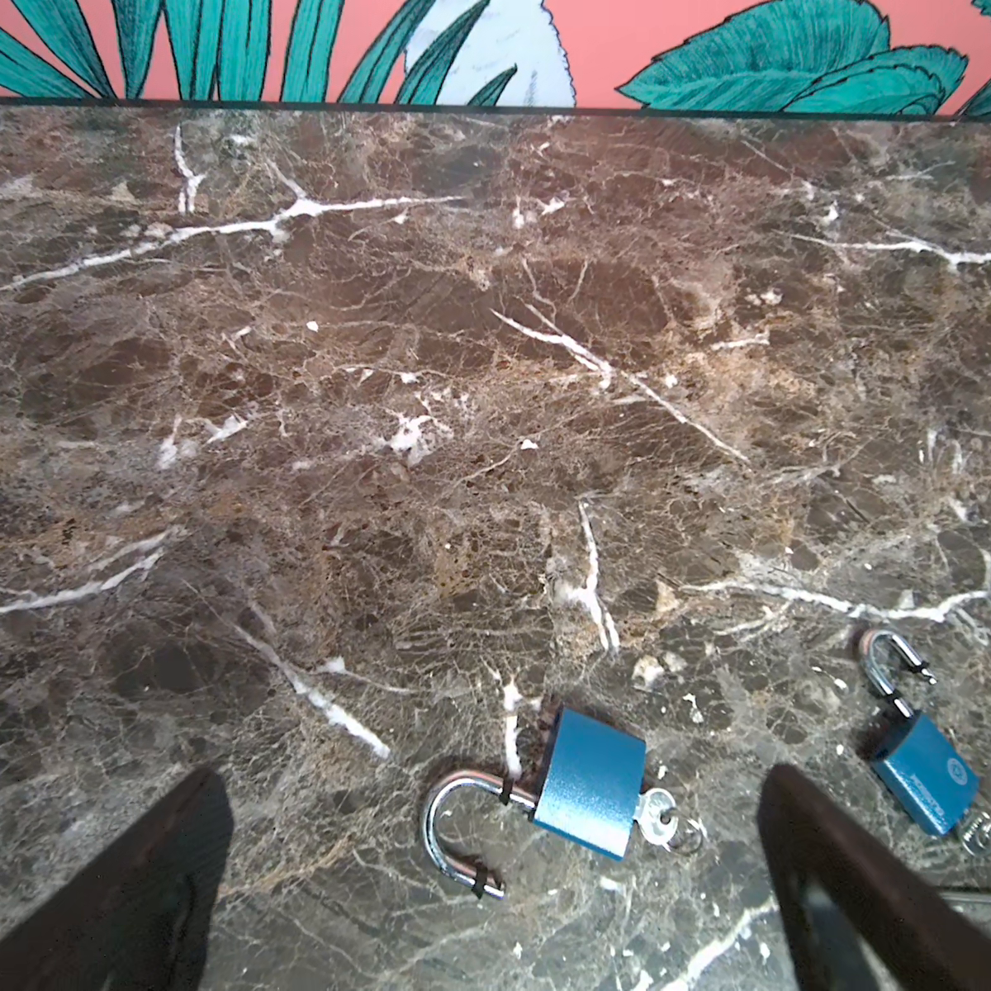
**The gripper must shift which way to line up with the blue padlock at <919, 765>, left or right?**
right

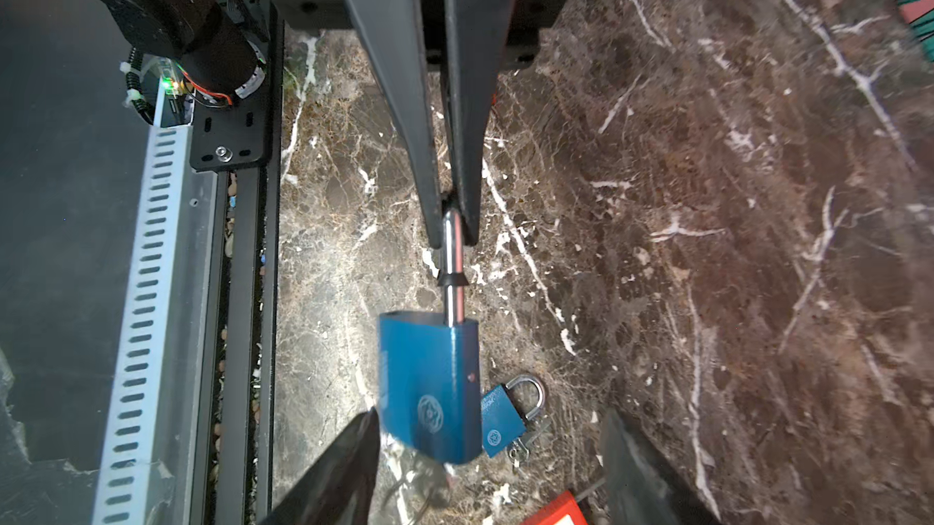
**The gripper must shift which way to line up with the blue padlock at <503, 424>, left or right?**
right

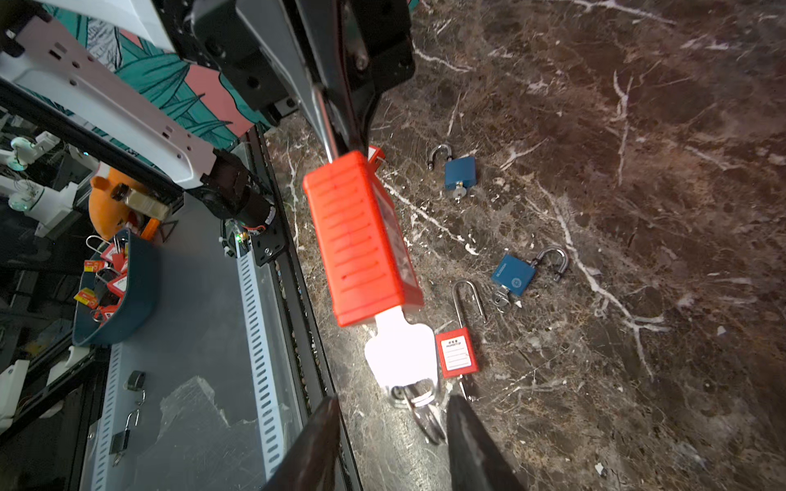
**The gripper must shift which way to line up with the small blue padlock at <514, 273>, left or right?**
right

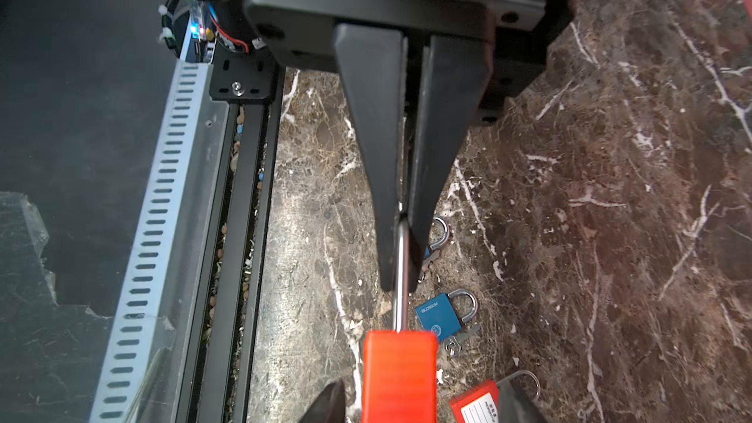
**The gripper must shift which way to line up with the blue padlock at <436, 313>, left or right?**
right

